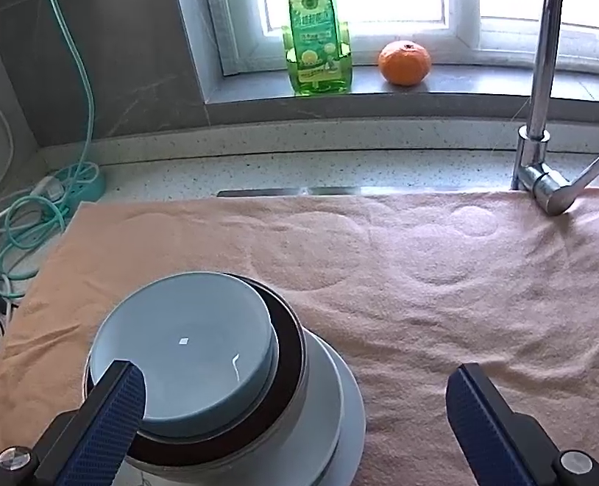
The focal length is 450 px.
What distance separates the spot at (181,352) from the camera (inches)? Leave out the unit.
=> 10.2
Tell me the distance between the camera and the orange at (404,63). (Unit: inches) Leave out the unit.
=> 23.0
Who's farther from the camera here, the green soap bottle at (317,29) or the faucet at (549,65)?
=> green soap bottle
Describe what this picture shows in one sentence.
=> A gripper reaches over a stack of upturned dishes on a pinkish-tan cloth, with a metal faucet, a green bottle and an orange fruit near a window behind.
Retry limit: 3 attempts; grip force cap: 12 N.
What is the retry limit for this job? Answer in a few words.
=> 3 attempts
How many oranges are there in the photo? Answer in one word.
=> One
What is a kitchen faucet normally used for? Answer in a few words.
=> Supplying running water
